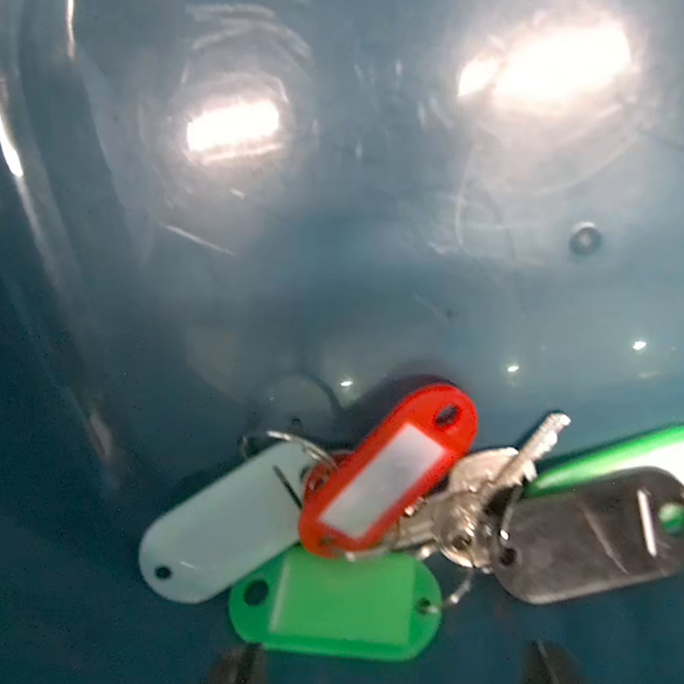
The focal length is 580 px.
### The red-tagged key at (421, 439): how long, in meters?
around 0.051 m

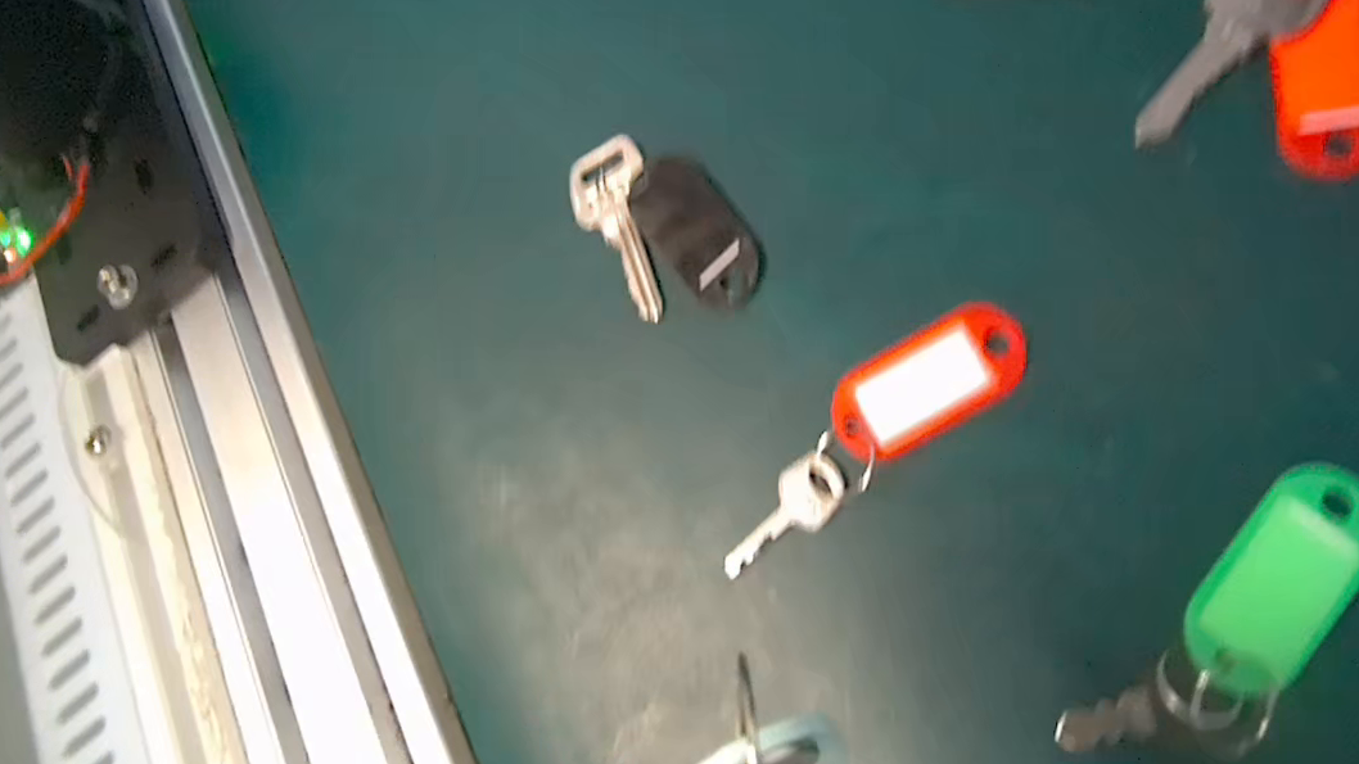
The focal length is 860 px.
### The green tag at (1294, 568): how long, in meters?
around 0.049 m

